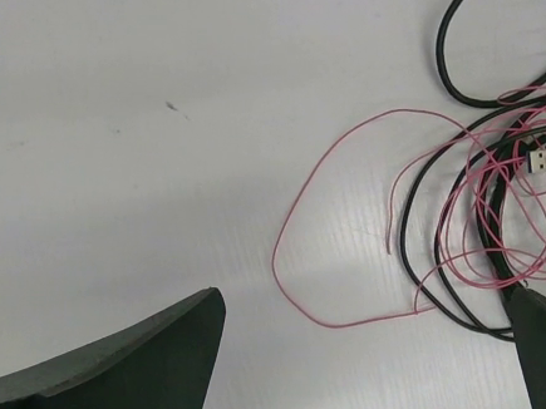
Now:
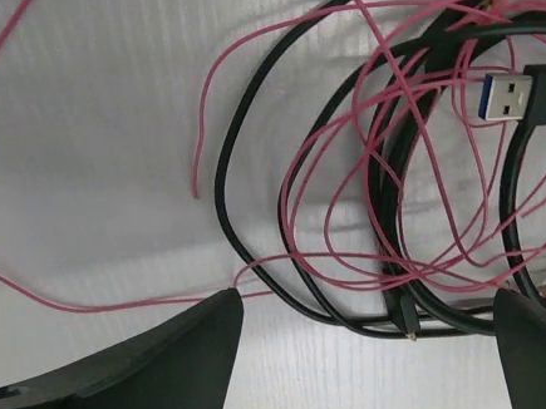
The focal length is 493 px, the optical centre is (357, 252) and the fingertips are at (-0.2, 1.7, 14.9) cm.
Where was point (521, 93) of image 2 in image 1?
out of view
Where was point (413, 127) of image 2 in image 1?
[503, 182]
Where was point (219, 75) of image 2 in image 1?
[398, 185]
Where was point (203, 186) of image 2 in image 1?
[393, 246]
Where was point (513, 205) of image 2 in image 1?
out of view
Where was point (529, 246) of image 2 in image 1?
out of view
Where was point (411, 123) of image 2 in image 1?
[501, 180]
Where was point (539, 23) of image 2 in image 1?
out of view
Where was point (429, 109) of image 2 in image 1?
[510, 176]
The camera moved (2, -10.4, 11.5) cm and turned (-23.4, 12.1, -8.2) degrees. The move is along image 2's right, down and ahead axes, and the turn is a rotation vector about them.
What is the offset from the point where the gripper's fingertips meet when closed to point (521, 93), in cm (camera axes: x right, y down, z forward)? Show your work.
Match in image 1: out of view, so can't triangulate
Depth by eye ≈ 13.0 cm
Right of the camera = (x − centre x) × depth / focal length = (521 − 357) × 13.0 / 493 = 4.3 cm
Down from the camera = (y − centre y) × depth / focal length = (93 − 252) × 13.0 / 493 = -4.2 cm
From the fingertips = (right, down, depth) − fingertips = (4.3, -4.2, 13.0) − (-0.2, 1.7, 14.9) = (4.5, -5.9, -1.9) cm
Between the fingers? no
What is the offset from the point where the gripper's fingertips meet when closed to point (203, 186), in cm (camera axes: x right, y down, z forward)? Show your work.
Match in image 1: (393, 246)
Lens distortion: small
Corrected for the turn = (393, 246) rotated by (23.4, -12.1, 8.2) degrees = (302, 29)
Parallax in y = 29 − 186 = -157 px
Pixels from centre = 29 − 252 = -223 px
Depth = (focal length × move down − pixels from centre × move ahead) / parallax = (493 × (-10.4) − (-223) × 11.5) / (-157) = (-5127.2 − (-2564.5)) / (-157) = -2562.7 / (-157) = 16.3 cm
Right of the camera = (x − centre x) × depth / focal length = (203 − 357) × 16.3 / 493 = -5.1 cm
Down from the camera = (y − centre y) × depth / focal length = (186 − 252) × 16.3 / 493 = -2.2 cm
From the fingertips = (right, down, depth) − fingertips = (-5.1, -2.2, 16.3) − (-0.2, 1.7, 14.9) = (-4.9, -3.9, 1.4) cm
Between the fingers? no
